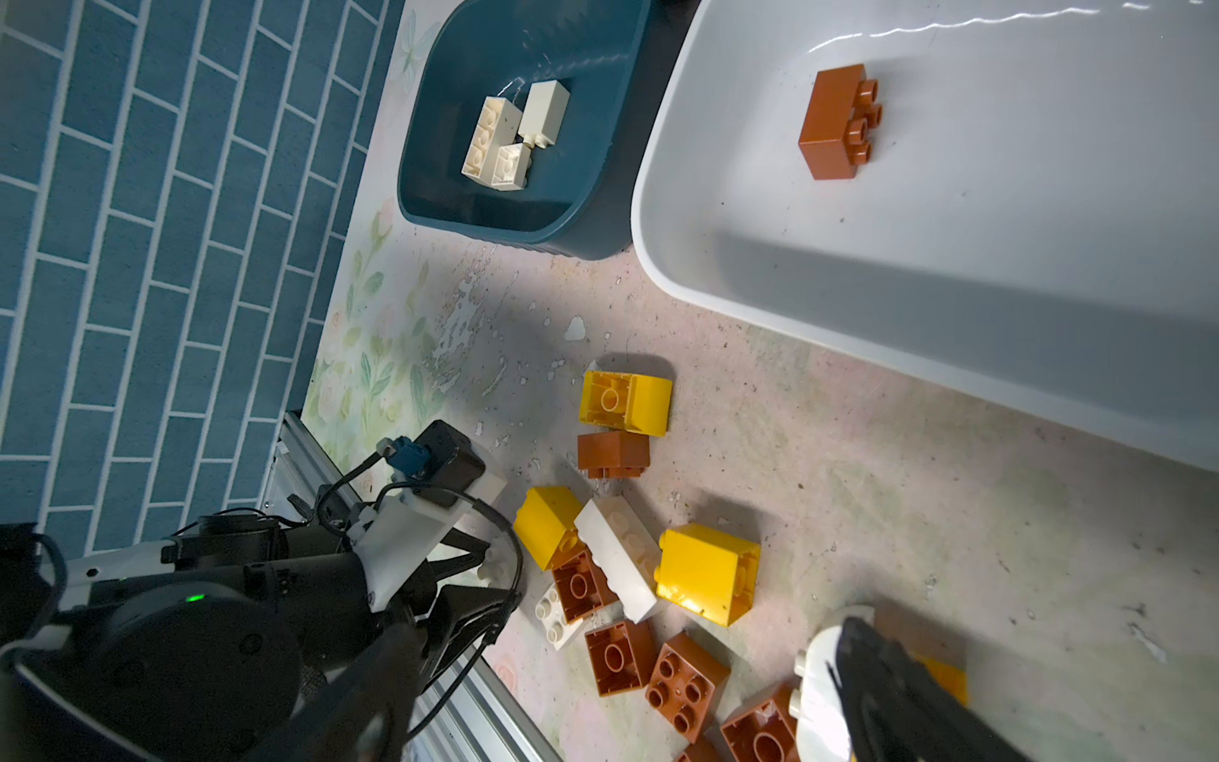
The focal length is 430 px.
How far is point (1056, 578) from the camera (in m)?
0.155
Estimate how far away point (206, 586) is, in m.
0.141
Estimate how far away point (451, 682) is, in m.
0.348
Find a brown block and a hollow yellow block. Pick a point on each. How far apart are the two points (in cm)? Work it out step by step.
Brown block: pixel (613, 454), depth ≈ 24.3 cm
Hollow yellow block: pixel (626, 401), depth ≈ 25.0 cm
Gap across the image ≈ 2.9 cm
Depth gap = 25.0 − 24.3 = 0.7 cm
Distance = √(gap across the image² + depth gap²) = √(2.9² + 0.7²) = 3.0 cm
